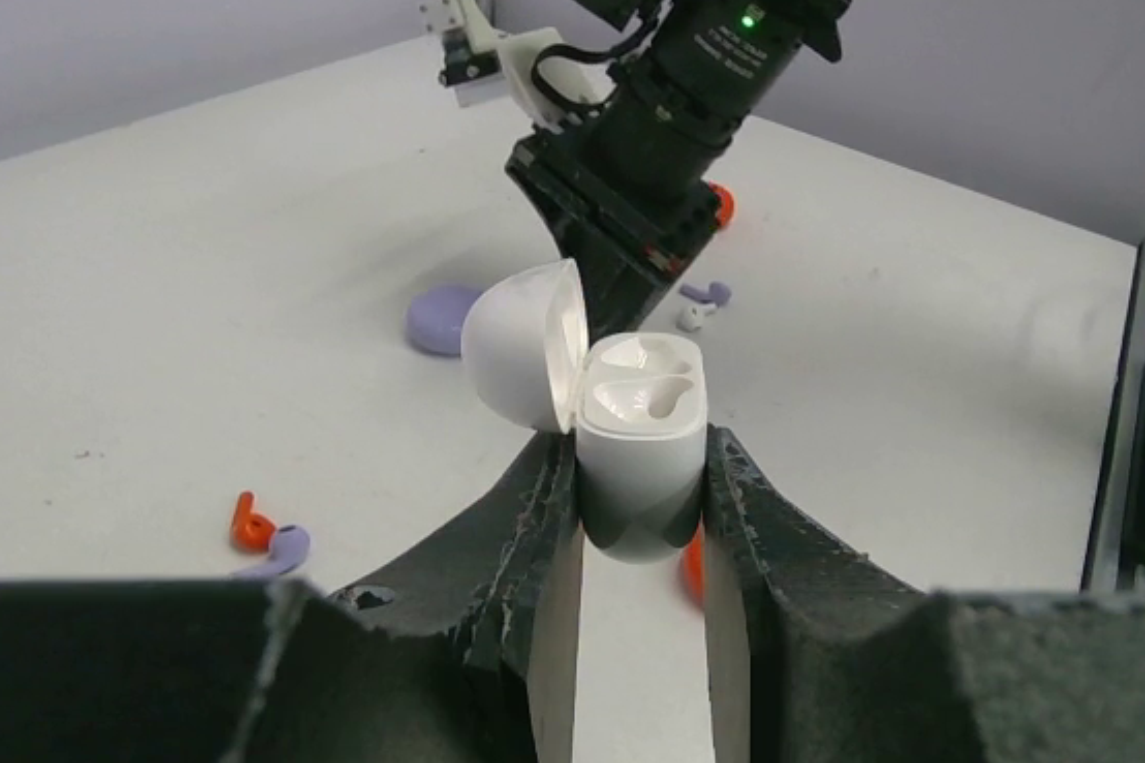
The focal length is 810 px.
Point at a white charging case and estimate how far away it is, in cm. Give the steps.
Position in the image: (631, 393)
Opposite edges: (514, 278), (698, 512)
Span in the image = √((698 - 514)² + (512 - 278)²) = 298 px
Real span ≈ 4.7 cm
Depth = focal length × real span / span in the image = 810 × 4.7 / 298 = 12.8 cm
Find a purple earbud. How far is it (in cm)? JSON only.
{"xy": [292, 542], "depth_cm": 33.2}
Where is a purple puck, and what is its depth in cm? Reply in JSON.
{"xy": [439, 315], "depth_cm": 44.4}
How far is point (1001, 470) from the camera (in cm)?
43.3
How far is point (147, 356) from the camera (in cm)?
41.4
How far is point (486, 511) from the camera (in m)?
0.101
